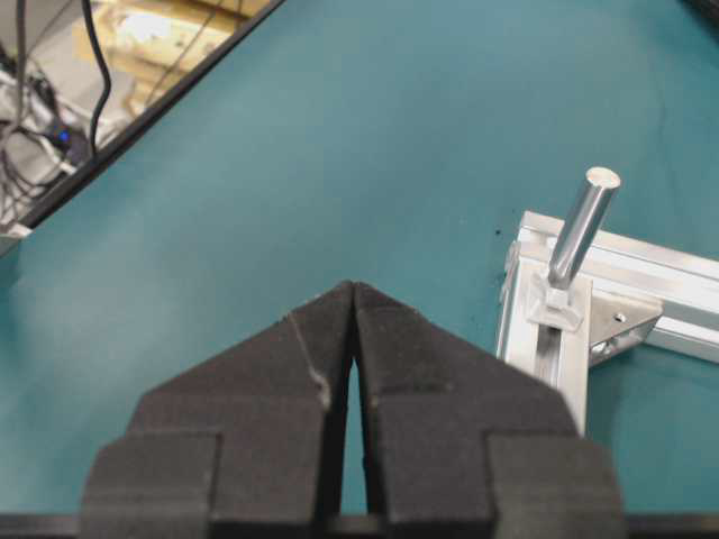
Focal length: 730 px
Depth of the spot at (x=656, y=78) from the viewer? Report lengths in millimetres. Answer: About 438 mm.
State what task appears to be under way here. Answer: The empty gripper seems to be working near an upright metal pin on a frame, perhaps for placing or removing a part, though the exact task isn't clear.
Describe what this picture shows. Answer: Dark gripper fingers reach over a teal work surface, with a shiny metal rod standing on a corner of aluminum framing at the right and cables beyond the table edge at the upper left.
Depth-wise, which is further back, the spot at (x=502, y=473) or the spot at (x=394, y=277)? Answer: The spot at (x=394, y=277).
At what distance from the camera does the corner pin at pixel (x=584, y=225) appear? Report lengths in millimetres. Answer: About 253 mm.
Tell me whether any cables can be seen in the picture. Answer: Yes, in the upper left.
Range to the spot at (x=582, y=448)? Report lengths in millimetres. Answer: About 77 mm.
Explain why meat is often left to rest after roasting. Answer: Resting lets the juices settle back through the meat, so fewer run out when it is cut.
